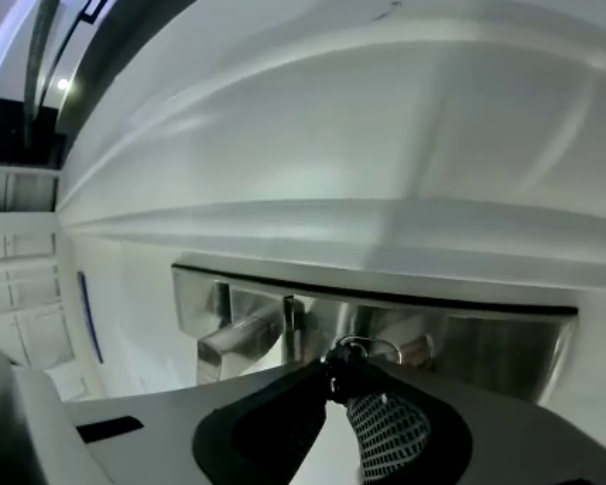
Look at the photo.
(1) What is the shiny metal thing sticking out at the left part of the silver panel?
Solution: a door handle
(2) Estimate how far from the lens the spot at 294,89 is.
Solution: 3.4 inches
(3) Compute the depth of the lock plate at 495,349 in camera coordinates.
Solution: 3.0 inches
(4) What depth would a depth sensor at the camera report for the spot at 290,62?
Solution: 3.3 inches
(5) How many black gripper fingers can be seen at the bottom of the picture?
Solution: two
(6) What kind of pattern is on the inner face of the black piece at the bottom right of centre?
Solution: a grid of small holes, like mesh
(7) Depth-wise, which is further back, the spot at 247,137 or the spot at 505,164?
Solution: the spot at 247,137
